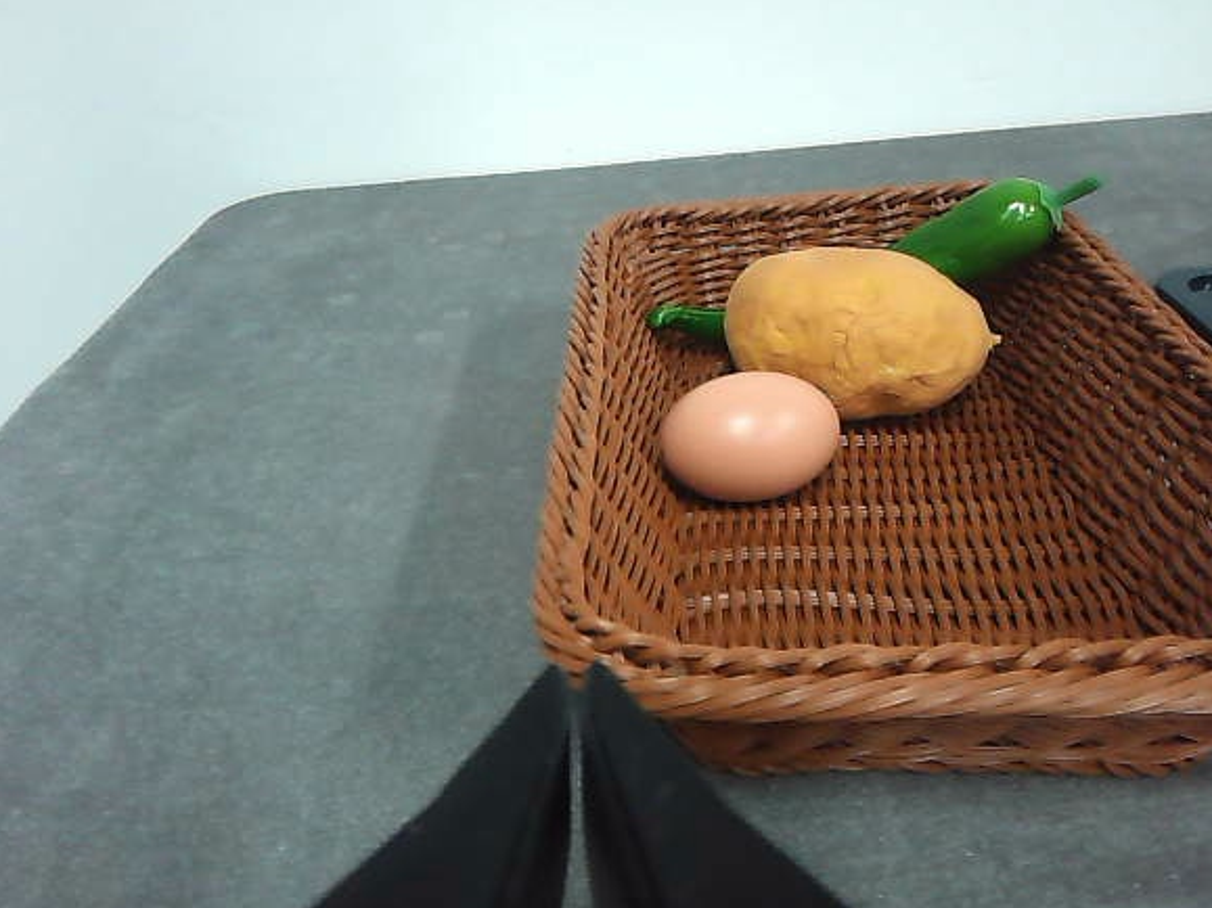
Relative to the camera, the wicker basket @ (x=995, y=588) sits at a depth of 28.2 centimetres.
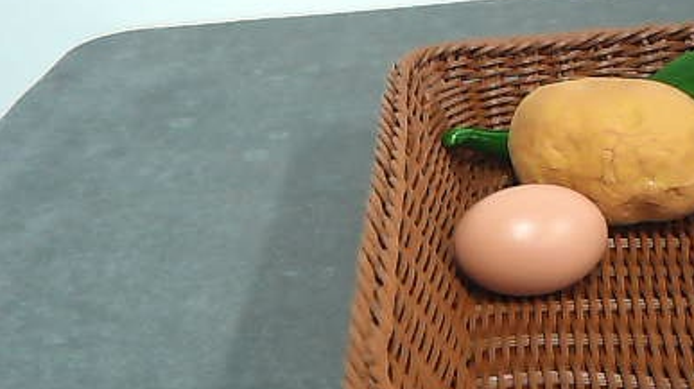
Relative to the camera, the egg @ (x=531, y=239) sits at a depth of 30.3 centimetres.
